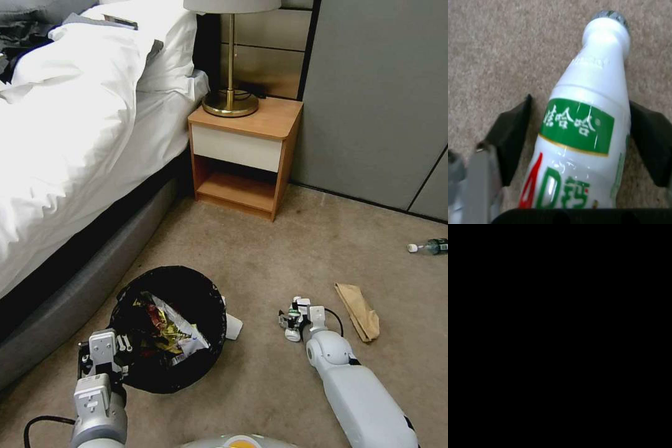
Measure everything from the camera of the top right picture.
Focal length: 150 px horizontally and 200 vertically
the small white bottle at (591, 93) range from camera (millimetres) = 91
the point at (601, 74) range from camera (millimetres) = 98
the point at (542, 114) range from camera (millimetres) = 136
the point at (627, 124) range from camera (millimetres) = 100
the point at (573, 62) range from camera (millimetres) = 111
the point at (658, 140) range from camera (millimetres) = 89
